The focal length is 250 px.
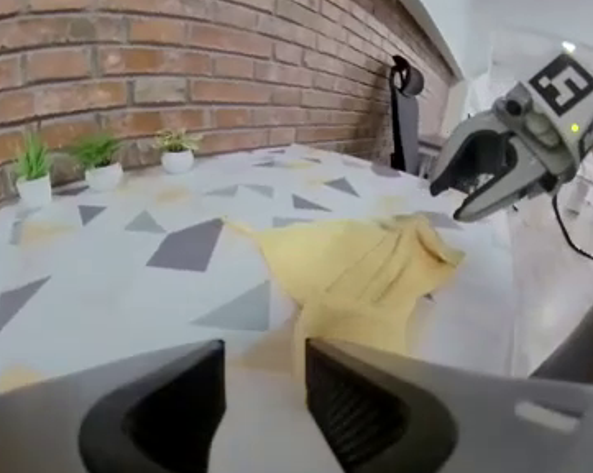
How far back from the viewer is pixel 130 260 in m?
0.210

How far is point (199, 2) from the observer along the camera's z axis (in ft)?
1.154

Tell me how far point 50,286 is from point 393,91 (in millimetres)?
1145

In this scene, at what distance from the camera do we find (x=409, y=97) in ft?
3.478

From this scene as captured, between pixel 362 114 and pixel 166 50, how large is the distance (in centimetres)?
85.9

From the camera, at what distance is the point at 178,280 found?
0.657 ft

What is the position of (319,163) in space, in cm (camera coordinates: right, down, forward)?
(5.9, -18.0, 59.6)

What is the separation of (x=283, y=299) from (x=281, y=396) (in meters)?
0.081

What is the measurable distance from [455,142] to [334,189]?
23.0 centimetres

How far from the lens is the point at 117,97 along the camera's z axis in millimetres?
336

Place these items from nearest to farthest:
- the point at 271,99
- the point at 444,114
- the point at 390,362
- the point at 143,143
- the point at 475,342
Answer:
the point at 390,362, the point at 475,342, the point at 143,143, the point at 271,99, the point at 444,114

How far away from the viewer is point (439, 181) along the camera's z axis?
244mm

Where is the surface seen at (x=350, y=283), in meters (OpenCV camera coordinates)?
(0.050, 0.043, 0.224)

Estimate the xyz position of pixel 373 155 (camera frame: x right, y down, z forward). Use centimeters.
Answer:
(41.8, -42.9, 126.4)

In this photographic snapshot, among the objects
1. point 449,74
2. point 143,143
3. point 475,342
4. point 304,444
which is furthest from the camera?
point 449,74

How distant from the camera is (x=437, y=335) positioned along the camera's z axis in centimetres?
18.1

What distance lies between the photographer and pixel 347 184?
18.64 inches

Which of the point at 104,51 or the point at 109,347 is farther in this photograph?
the point at 104,51

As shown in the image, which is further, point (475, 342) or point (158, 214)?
point (158, 214)

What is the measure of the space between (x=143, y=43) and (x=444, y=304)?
0.594m

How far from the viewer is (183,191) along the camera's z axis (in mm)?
363

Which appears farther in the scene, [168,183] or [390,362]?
[168,183]

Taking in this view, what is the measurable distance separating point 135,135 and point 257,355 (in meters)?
0.461
